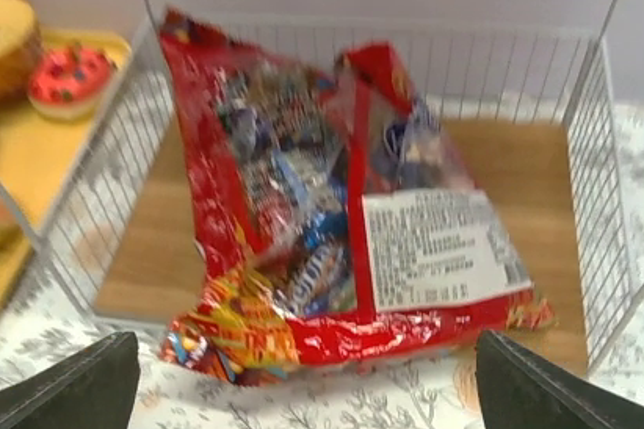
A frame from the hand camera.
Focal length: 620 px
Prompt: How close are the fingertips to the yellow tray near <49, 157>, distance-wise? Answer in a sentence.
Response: Measured from the fingertips, the yellow tray near <49, 157> is 37.9 cm away.

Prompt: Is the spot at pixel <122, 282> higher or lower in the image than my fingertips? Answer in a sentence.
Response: In the image, the spot at pixel <122, 282> appears higher than the fingertips.

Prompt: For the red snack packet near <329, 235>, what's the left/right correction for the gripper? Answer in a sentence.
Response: To be in line with the red snack packet near <329, 235>, the fingertips should slide 1.1 cm to the right.

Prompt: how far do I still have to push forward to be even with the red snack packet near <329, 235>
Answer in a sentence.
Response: To be level with the red snack packet near <329, 235>, the gripper must still advance 13.8 cm.

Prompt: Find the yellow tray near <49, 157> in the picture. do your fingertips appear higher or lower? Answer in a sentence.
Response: In the picture, the fingertips appear lower than the yellow tray near <49, 157>.

